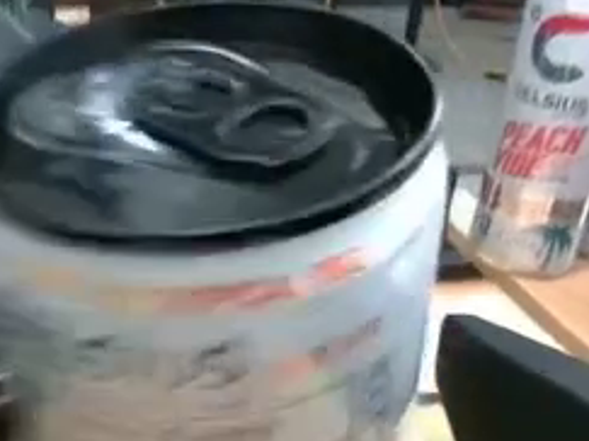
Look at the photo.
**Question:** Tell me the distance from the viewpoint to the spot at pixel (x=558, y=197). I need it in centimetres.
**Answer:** 43.8 cm

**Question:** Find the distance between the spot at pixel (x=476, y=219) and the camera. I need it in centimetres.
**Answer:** 47.4 cm

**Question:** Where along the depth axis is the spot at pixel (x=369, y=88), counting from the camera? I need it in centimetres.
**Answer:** 9.8 cm

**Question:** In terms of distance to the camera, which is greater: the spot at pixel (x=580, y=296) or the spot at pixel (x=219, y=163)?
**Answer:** the spot at pixel (x=580, y=296)

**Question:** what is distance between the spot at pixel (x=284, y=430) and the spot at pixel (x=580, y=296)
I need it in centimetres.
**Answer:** 39.4 cm

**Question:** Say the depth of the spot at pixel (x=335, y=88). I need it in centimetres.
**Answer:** 9.7 cm

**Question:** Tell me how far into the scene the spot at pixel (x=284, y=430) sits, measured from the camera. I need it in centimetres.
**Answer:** 8.5 cm

